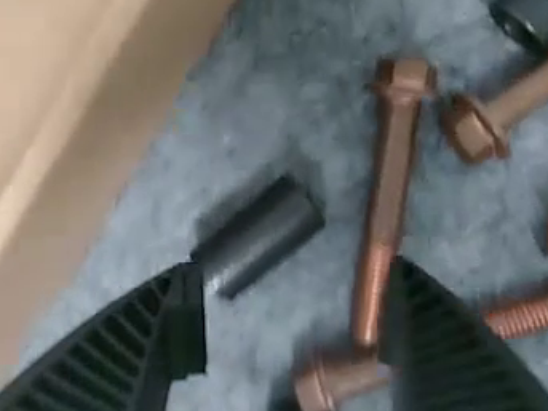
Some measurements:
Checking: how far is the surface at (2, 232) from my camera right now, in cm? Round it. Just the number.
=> 14
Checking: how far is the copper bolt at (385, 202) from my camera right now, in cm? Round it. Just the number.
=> 19
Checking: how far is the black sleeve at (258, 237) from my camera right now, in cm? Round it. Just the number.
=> 19
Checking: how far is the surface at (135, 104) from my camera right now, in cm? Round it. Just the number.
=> 17
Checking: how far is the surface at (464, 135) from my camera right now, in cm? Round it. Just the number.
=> 18
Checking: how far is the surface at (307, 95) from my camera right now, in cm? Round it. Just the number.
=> 20
